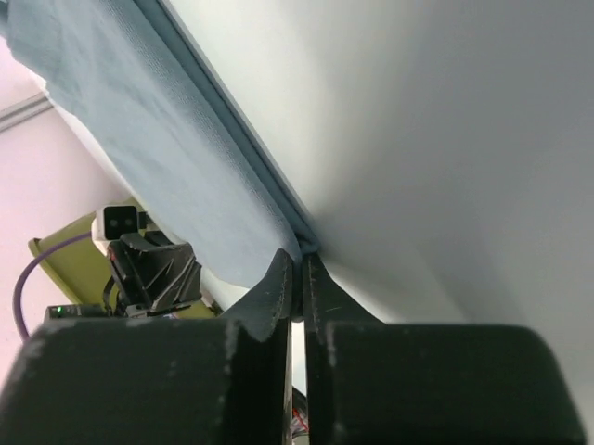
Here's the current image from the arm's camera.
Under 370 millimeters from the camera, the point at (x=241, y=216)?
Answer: yes
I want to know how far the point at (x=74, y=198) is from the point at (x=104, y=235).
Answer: 46.5 centimeters
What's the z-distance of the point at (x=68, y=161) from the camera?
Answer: 80.9 centimeters
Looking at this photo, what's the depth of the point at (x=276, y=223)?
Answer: 15.6 centimeters
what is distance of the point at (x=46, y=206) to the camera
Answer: 78.2 centimeters
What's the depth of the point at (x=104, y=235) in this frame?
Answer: 44.3 centimeters
